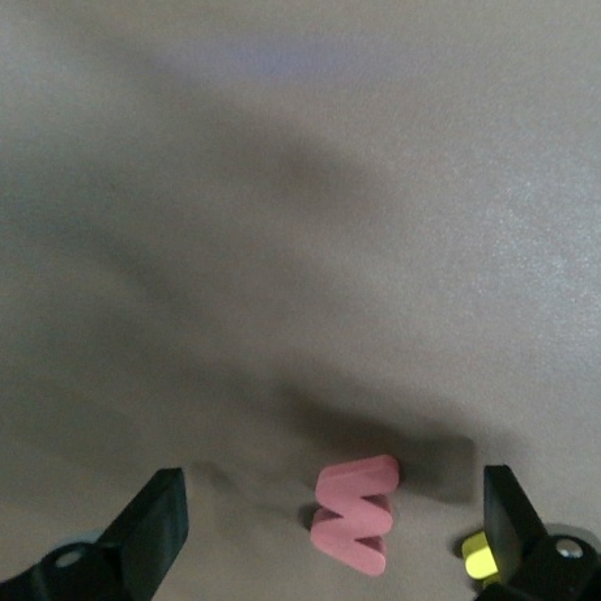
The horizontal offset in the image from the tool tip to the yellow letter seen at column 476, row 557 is 4.3 cm right.
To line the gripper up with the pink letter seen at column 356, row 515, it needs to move 0.7 cm right.
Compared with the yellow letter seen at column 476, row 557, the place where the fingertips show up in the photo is higher.
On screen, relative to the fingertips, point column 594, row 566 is lower.
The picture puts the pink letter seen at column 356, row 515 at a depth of 15.0 cm.
